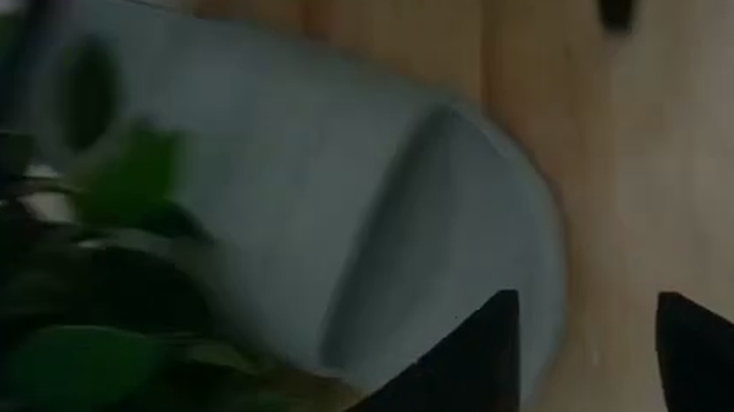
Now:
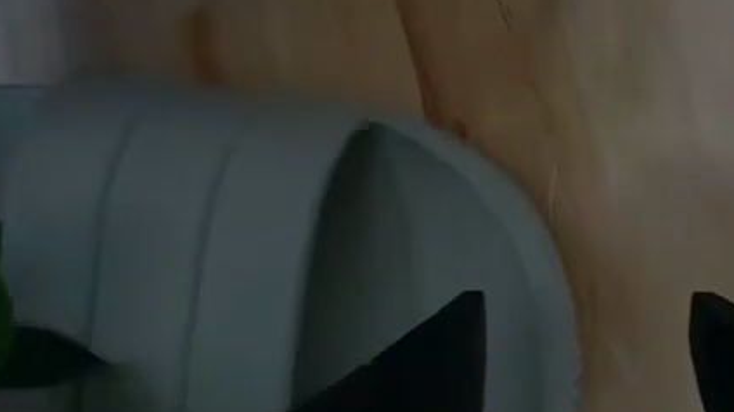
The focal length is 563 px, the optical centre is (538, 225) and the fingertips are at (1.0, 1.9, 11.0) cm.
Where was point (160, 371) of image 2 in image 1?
[240, 253]
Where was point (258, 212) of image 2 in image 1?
[347, 156]
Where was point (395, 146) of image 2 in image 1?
[458, 128]
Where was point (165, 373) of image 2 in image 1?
[245, 256]
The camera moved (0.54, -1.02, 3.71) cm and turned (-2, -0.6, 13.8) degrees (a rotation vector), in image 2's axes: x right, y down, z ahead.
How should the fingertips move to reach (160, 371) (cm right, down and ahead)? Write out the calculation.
In image 1: (240, 253)
Lens distortion: small
Without the rotation = (240, 253) rotated by (2, 0.6, -13.8) degrees = (261, 302)
Disparity in x = 261 − 160 = 101 px
Pixels from centre = 261 − 538 = -277 px
Depth = (focal length × move right − pixels from centre × move ahead) ÷ disparity = (563 × 0.54 − (-277) × 3.71) ÷ 101 = (304.02 − (-1027.67)) ÷ 101 = 1331.69 ÷ 101 = 13.2 cm
Right of the camera ≈ -9.0 cm
Down from the camera ≈ 3.5 cm
From the fingertips = (right, down, depth) − fingertips = (-9.0, 3.5, 13.2) − (1.0, 1.9, 11.0) = (-10.0, 1.6, 2.2) cm
If I closed now, would that point be between the fingertips? no
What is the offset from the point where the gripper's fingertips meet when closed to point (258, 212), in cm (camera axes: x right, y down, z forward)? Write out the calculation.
In image 1: (347, 156)
Lens distortion: small
Without the rotation = (347, 156) rotated by (2, 0.6, -13.8) degrees = (340, 183)
Disparity in x = 340 − 258 = 82 px
Pixels from centre = 340 − 538 = -198 px
Depth = (focal length × move right − pixels from centre × move ahead) ÷ disparity = (563 × 0.54 − (-198) × 3.71) ÷ 82 = (304.02 − (-734.58)) ÷ 82 = 1038.6 ÷ 82 = 12.7 cm
Right of the camera = (x − centre x) × depth ÷ focal length = (258 − 538) × 12.7 ÷ 563 = -6.3 cm
Down from the camera = (y − centre y) × depth ÷ focal length = (212 − 225) × 12.7 ÷ 563 = -0.3 cm
From the fingertips = (right, down, depth) − fingertips = (-6.3, -0.3, 12.7) − (1.0, 1.9, 11.0) = (-7.3, -2.2, 1.7) cm
If I closed now, would that point be between the fingertips? no
